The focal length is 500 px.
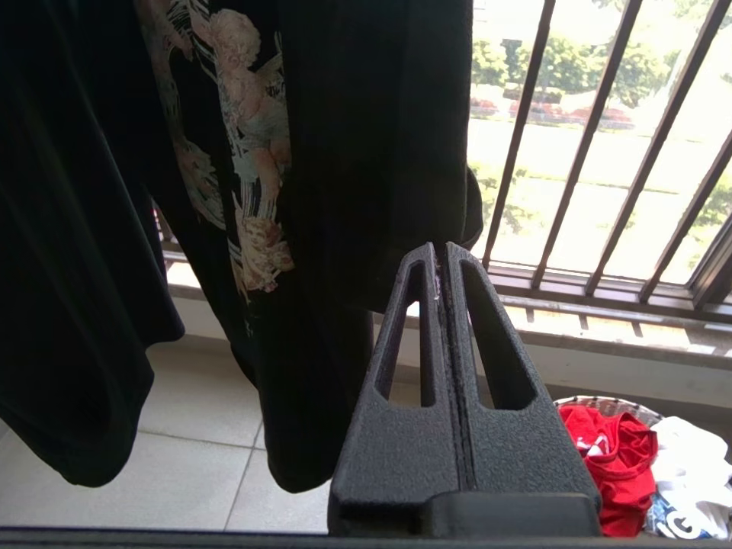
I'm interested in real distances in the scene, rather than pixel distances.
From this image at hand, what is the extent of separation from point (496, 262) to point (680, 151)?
0.44m

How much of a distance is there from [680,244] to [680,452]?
46.9 cm

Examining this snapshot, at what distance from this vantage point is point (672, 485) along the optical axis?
2.535 ft

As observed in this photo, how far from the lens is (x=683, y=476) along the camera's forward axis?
2.563ft

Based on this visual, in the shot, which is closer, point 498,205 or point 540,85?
point 540,85

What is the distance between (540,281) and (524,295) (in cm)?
5.1

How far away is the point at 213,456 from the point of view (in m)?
1.17

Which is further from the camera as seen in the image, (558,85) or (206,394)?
(206,394)

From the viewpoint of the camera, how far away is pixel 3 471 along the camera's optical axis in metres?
1.14

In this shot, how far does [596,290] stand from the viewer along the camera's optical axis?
1.12m

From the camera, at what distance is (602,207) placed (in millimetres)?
1000

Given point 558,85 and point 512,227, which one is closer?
point 558,85

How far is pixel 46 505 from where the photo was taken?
3.583 ft

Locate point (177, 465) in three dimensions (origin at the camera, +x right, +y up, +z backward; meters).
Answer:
(-0.436, -0.441, -1.154)

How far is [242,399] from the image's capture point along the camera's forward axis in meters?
1.27

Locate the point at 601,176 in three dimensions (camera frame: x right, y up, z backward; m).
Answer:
(0.462, 0.193, -0.948)

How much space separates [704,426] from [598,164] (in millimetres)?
796
